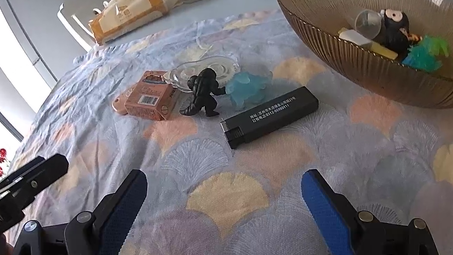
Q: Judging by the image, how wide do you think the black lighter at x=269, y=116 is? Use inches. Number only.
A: 1.0
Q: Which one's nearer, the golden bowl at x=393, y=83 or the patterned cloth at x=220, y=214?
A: golden bowl
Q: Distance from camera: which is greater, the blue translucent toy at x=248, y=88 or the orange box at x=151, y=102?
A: orange box
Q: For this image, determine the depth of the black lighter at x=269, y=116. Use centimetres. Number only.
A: 16.3
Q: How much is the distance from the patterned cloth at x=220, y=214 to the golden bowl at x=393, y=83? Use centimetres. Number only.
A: 14.2
